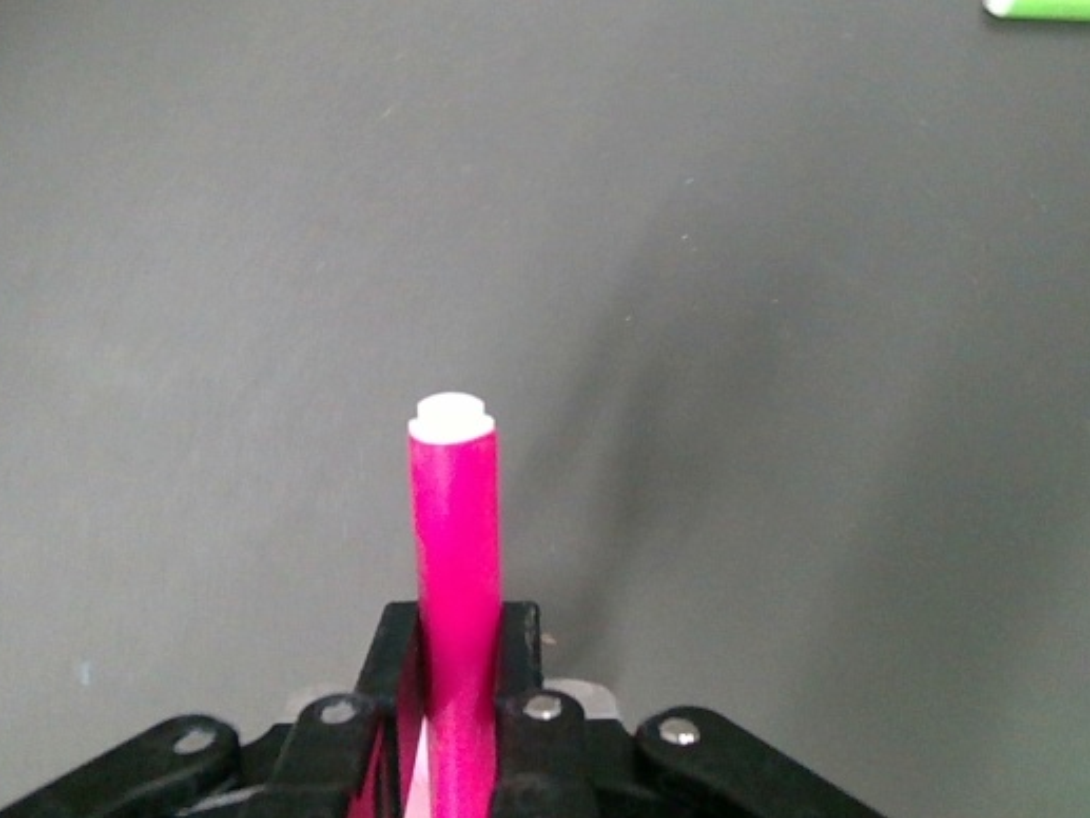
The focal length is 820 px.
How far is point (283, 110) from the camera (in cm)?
37.7
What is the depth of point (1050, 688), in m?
0.44
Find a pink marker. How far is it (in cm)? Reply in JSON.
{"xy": [454, 443], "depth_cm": 13.4}
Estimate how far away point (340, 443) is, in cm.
38.2
